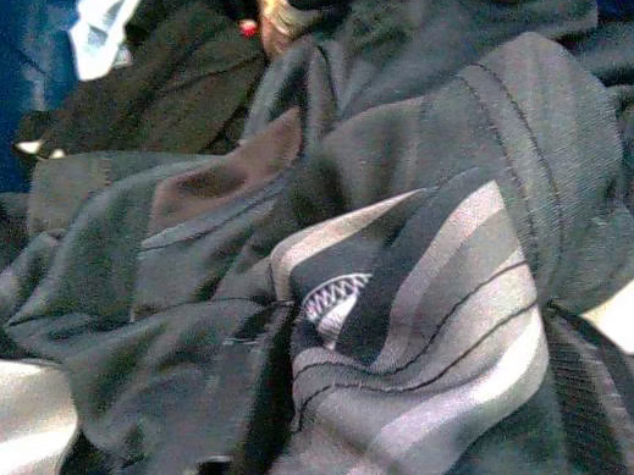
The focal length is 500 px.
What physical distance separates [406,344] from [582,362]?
2.8 cm

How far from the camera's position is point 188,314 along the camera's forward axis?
0.129 m

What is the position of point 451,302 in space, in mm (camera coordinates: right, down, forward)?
(20, 10, 74)

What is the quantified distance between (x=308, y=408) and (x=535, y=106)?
0.237 ft

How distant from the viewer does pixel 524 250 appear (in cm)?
8.7

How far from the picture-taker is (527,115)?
0.097 metres

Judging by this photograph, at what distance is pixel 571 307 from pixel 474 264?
50 mm

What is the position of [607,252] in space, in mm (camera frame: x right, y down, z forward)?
(64, 3, 105)

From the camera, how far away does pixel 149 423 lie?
0.116m

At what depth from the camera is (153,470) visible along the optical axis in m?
0.065

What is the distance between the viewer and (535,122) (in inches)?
3.78

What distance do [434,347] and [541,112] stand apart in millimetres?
54

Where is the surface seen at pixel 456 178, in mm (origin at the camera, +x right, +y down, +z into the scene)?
(23, -10, 83)

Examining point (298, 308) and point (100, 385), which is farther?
point (100, 385)

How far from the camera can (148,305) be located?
149 mm

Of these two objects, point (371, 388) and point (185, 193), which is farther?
point (185, 193)

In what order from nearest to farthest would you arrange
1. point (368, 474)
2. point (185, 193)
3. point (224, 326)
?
1. point (368, 474)
2. point (224, 326)
3. point (185, 193)

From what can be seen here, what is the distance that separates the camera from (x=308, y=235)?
10.7 cm

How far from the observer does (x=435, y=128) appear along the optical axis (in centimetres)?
10.6

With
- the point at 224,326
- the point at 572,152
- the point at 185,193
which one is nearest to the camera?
the point at 572,152

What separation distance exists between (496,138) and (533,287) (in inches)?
1.27

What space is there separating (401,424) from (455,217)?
32 mm

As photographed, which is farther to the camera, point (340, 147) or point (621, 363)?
point (340, 147)
